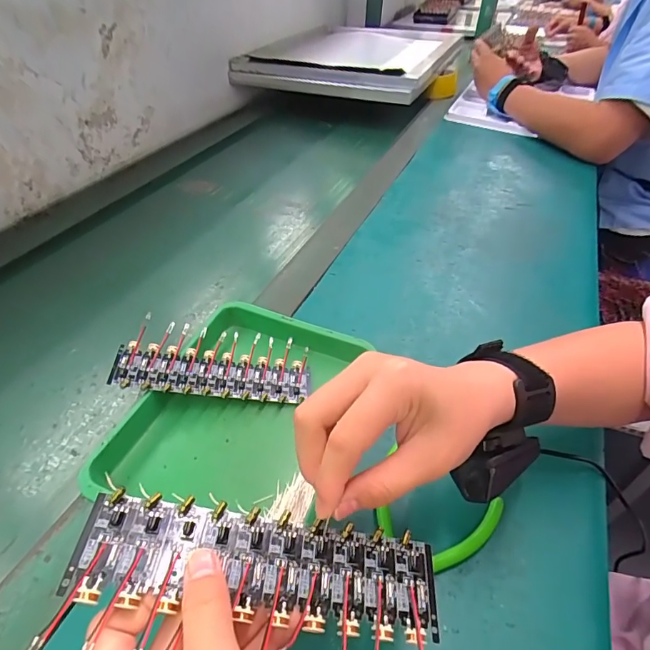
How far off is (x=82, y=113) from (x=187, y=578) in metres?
0.73

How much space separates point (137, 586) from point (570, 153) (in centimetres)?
90.9

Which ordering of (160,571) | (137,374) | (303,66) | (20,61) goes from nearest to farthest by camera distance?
(160,571) < (137,374) < (20,61) < (303,66)

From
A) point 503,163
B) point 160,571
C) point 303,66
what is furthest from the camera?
point 303,66

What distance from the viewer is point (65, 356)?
1.397ft

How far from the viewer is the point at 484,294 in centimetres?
50.3

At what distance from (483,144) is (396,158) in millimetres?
180

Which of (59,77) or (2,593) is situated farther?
(59,77)

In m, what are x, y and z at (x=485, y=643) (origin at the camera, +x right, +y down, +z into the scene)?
(0.097, 0.192, 0.259)

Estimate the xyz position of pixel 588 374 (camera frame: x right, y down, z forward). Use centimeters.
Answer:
(17.9, 3.4, 29.2)

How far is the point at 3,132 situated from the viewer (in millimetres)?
576

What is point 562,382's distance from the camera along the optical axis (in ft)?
0.96

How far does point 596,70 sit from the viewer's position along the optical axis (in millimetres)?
989

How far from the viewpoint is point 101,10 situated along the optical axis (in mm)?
658

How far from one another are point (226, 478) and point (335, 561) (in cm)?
14.5

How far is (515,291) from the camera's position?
0.52m

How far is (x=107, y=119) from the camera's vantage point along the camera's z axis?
71.6 centimetres

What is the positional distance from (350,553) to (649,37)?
0.83 metres

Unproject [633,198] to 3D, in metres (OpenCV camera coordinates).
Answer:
(0.627, -0.256, 0.873)

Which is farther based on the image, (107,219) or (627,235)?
(627,235)

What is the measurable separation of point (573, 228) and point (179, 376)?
21.95 inches

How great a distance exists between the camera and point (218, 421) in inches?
13.90

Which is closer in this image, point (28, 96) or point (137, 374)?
point (137, 374)
